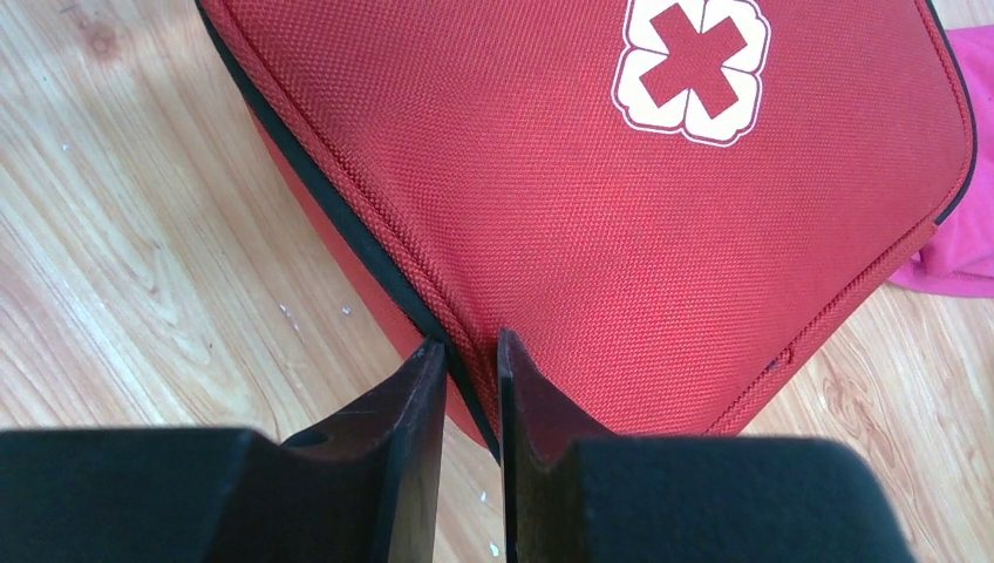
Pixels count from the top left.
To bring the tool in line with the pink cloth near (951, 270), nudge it right.
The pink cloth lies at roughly 0.32 m from the camera.
